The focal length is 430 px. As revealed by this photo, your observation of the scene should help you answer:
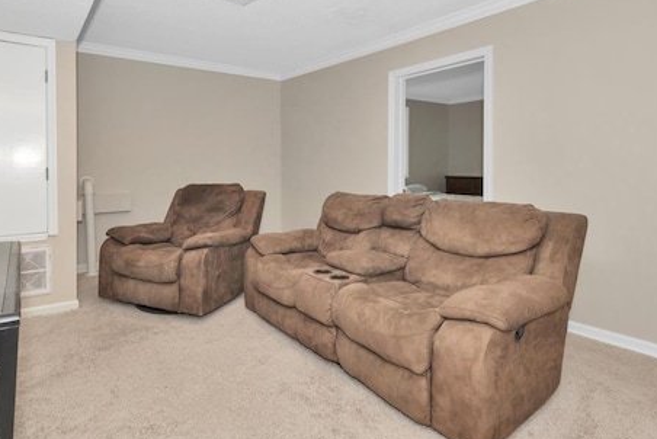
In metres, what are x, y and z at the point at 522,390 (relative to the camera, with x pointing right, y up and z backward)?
(0.78, -0.69, -1.85)

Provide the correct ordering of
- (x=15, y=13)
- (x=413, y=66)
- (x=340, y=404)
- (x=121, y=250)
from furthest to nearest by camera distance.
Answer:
(x=413, y=66), (x=121, y=250), (x=15, y=13), (x=340, y=404)

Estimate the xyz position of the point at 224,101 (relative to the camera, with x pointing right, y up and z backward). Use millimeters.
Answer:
(-1278, 1454, -5094)

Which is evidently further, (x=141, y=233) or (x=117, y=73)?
(x=117, y=73)

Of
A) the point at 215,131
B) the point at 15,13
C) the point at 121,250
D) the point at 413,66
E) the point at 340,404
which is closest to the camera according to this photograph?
the point at 340,404

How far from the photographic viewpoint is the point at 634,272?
9.14 feet

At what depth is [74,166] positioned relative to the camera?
3149 mm

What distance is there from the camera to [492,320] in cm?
163

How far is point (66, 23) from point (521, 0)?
3194 millimetres

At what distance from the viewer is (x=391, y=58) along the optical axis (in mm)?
4104

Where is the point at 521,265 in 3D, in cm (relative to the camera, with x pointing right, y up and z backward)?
(95, -22, -224)

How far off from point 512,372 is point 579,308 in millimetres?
1588

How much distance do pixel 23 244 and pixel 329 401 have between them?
2517 millimetres

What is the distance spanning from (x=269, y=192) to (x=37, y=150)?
2951mm

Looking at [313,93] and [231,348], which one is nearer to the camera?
[231,348]

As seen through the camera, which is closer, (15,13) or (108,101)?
(15,13)

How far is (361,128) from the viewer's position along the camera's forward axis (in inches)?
177

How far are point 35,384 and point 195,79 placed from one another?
12.2 feet

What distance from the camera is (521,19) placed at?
316cm

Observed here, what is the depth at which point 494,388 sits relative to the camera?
1669 mm

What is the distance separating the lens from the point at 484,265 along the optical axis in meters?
2.38

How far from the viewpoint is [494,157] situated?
338cm

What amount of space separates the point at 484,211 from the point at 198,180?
11.4ft
